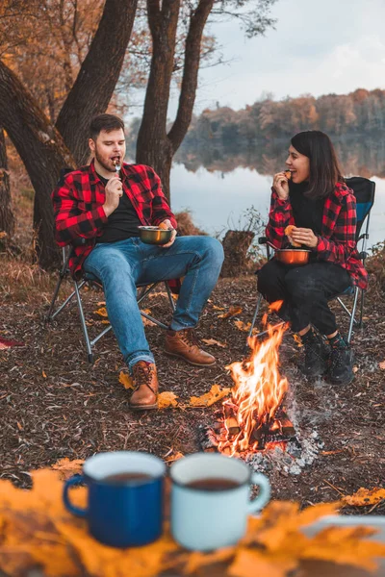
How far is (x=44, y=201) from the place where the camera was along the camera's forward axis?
560 centimetres

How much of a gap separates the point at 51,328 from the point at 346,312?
1.87m

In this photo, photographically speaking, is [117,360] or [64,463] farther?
[117,360]

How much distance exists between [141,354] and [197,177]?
71.2ft

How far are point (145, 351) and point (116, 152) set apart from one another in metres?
1.17

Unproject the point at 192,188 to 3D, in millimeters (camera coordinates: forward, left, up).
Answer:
(19656, 15, 3125)

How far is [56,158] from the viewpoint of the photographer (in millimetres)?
5418

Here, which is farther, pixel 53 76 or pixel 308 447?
pixel 53 76

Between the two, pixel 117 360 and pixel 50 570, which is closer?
pixel 50 570

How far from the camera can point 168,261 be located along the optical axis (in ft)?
11.5

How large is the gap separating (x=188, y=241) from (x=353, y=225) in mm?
922

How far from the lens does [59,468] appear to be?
2.42m

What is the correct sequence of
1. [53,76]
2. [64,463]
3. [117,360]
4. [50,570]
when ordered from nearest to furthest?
1. [50,570]
2. [64,463]
3. [117,360]
4. [53,76]

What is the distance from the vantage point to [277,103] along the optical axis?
157 feet

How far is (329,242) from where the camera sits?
3.43 m

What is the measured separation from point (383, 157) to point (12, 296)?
25.9 m

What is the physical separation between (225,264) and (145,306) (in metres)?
2.41

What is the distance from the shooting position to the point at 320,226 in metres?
3.58

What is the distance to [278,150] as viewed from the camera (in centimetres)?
3938

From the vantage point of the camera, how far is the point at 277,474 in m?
2.46

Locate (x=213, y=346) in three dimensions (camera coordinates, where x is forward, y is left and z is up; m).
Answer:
(3.83, -0.13, -0.35)

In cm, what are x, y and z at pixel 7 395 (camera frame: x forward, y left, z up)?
(306, 90, -52)

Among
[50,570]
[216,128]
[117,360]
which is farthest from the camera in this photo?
[216,128]
